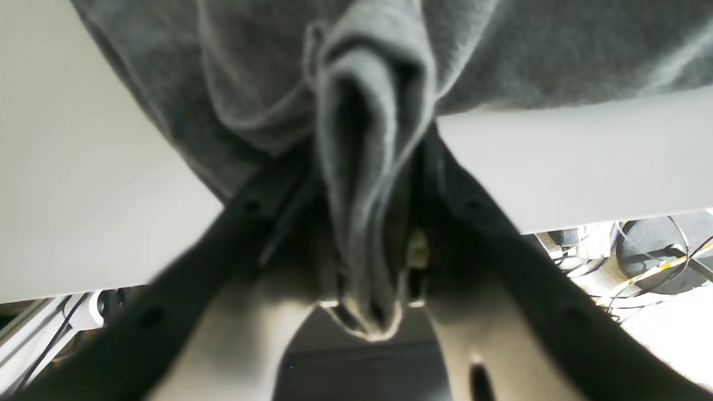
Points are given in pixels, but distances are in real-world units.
From the spot at x=121, y=149 to the spot at x=86, y=78 it is 3 cm.
Looking at the spot at x=49, y=77 and the spot at x=176, y=336, what sits nearer the lens is the spot at x=176, y=336.
The camera's distance to the spot at x=654, y=145 is greater than its distance to the spot at x=699, y=40 by 3 cm.
The distance from the camera to the spot at x=86, y=78 comes out to 20 cm.
The estimated distance from the spot at x=84, y=165 to the spot at x=176, y=336 is 18 cm.
Seen from the camera, the spot at x=121, y=149 lies at a depth of 21 cm.
